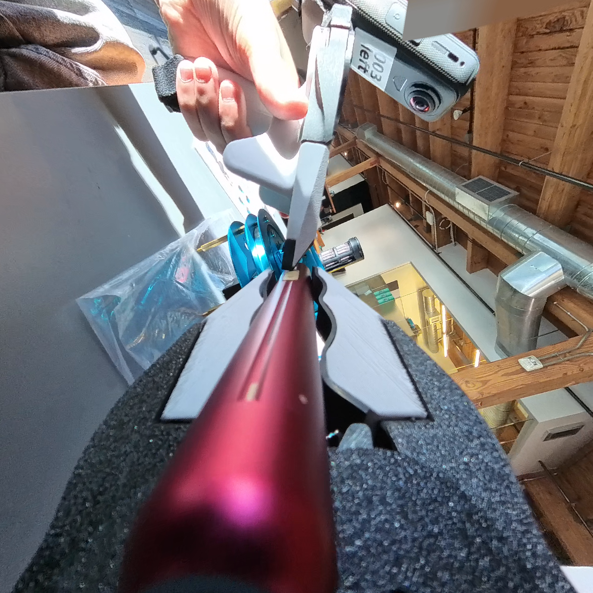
Input: Looking at this photo, is the point at column 8, row 426 farther from the camera than the point at column 55, row 177?
Output: no
Input: Tell me the distance from the viewpoint to the point at column 36, row 259.
Output: approximately 110 millimeters
Input: How far off is the point at column 533, row 195 from whoever took this picture?
Output: approximately 3190 millimeters
